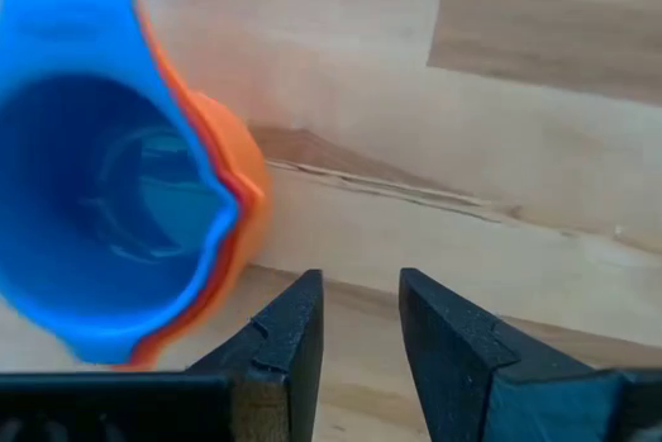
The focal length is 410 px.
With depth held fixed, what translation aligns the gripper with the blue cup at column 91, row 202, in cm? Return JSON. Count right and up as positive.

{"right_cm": -10.0, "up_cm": 0.6}

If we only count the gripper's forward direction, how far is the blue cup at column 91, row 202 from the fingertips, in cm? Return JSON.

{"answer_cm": 5.1}

